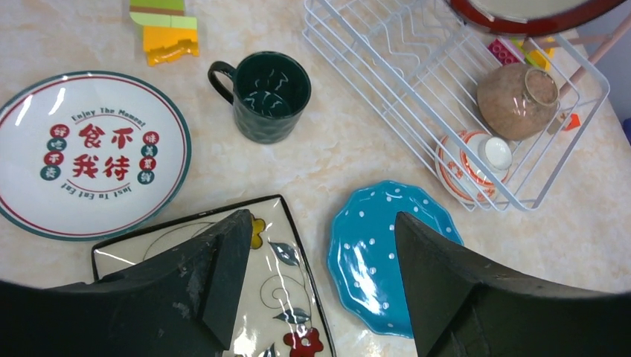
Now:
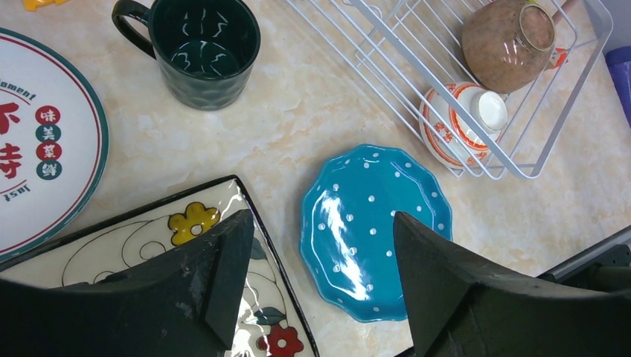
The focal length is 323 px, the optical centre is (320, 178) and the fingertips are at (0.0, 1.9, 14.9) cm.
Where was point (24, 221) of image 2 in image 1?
[124, 212]
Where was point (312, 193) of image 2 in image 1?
[341, 216]
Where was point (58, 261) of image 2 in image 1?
[143, 245]
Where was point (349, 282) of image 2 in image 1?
[366, 296]
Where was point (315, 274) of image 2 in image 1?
[338, 286]
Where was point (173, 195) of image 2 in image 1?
[230, 206]
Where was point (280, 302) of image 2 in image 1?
[306, 304]
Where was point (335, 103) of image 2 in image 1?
[365, 146]
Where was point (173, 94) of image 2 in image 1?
[240, 129]
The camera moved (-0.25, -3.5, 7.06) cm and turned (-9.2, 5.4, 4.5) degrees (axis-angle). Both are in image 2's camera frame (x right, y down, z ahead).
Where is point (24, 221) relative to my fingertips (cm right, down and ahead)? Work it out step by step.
Match in image 1: (124, 212)
Lens distortion: small
Corrected for the turn = (124, 212) rotated by (9.2, -5.4, -4.5) degrees = (83, 178)
Disparity in x = 83 − 24 = 59 px
Pixels from centre = 83 − 320 = -237 px
Depth = (focal length × move right − pixels from centre × move ahead) ÷ disparity = (323 × (-0.25) − (-237) × 7.06) ÷ 59 = (-80.75 − (-1673.22)) ÷ 59 = 1592.47 ÷ 59 = 27.0 cm
Right of the camera ≈ -25.1 cm
Down from the camera ≈ 3.6 cm
Offset = (right, down, depth) − fingertips = (-25.1, 3.6, 27.0) − (0.0, 1.9, 14.9) = (-25.1, 1.7, 12.1) cm
Would closing now pinch that exact spot? no
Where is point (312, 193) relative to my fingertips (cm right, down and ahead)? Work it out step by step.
Match in image 1: (341, 216)
Lens distortion: small
Corrected for the turn = (341, 216) rotated by (9.2, -5.4, -4.5) degrees = (311, 163)
Disparity in y = 163 − 193 = -30 px
Pixels from centre = 163 − 178 = -15 px
Depth = (focal length × move down − pixels from centre × move ahead) ÷ disparity = (323 × (-3.5) − (-15) × 7.06) ÷ (-30) = (-1130.5 − (-105.9)) ÷ (-30) = -1024.6 ÷ (-30) = 34.2 cm
Right of the camera = (x − centre x) × depth ÷ focal length = (312 − 320) × 34.2 ÷ 323 = -0.8 cm
Down from the camera = (y − centre y) × depth ÷ focal length = (193 − 178) × 34.2 ÷ 323 = 1.6 cm
Offset = (right, down, depth) − fingertips = (-0.8, 1.6, 34.2) − (0.0, 1.9, 14.9) = (-0.8, -0.3, 19.3) cm
Would closing now pinch that exact spot? no
